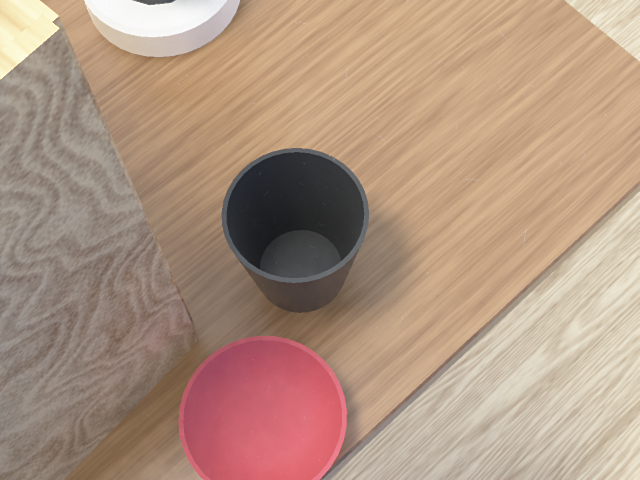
<question>Along the viewing direction, how far away is the bowl at (x=262, y=413)?</question>
<answer>about 66.1 cm</answer>
<question>Along the viewing direction, how far away is the cup at (x=296, y=225)?</question>
<answer>about 70.6 cm</answer>
<question>Along the viewing direction, how far away is the surface at (x=250, y=238)?</question>
<answer>about 67.2 cm</answer>
